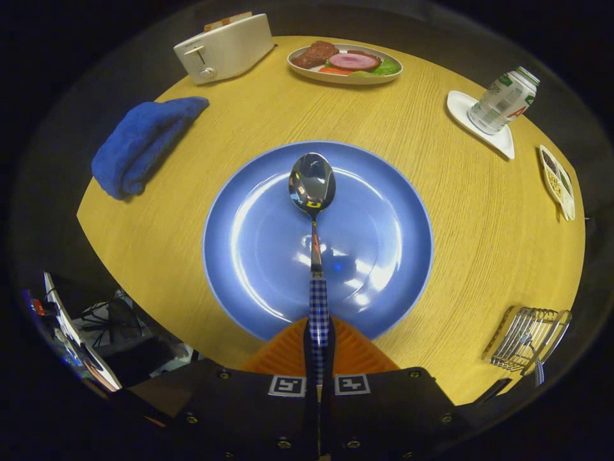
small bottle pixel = Can't see any small bottle
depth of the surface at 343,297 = 17.9cm
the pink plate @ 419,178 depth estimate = Not found
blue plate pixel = 393,256
